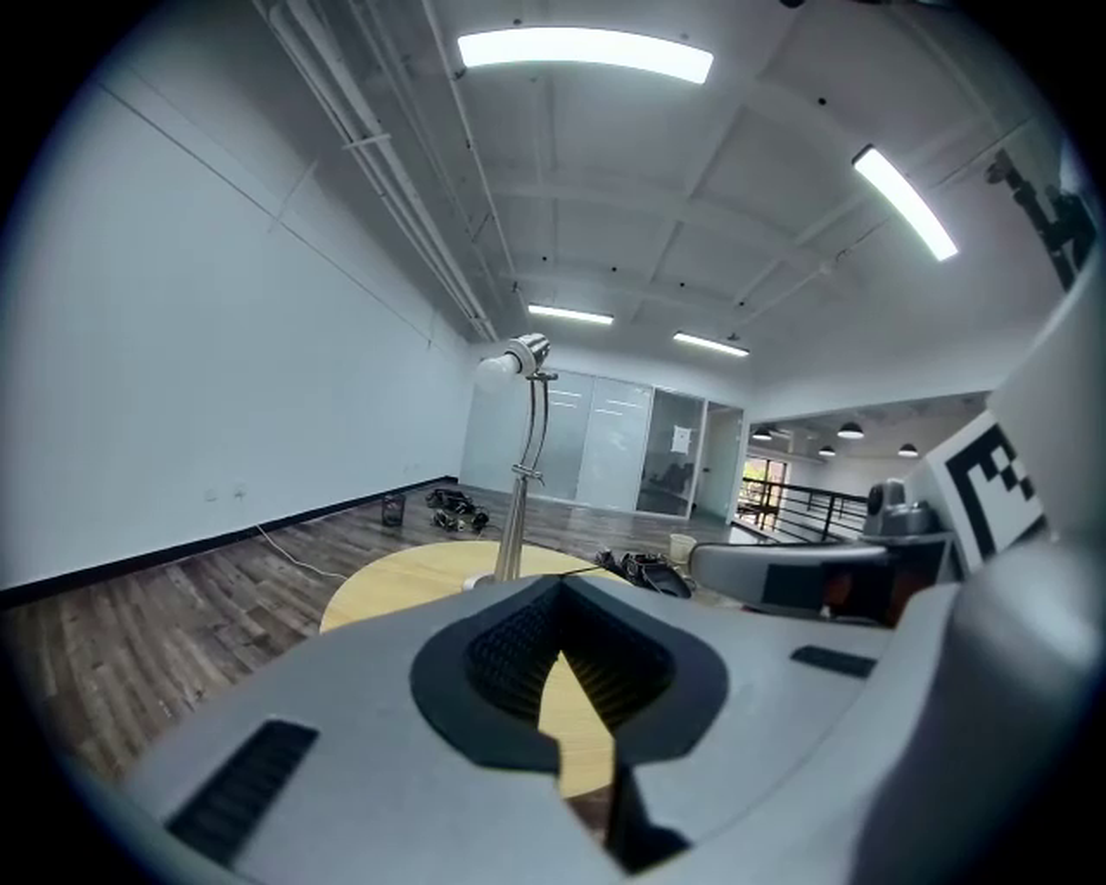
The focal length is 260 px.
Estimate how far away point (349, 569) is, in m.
1.344
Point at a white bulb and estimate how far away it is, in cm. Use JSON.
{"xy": [493, 374], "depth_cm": 35.0}
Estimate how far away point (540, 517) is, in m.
3.598
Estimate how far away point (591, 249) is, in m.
3.283
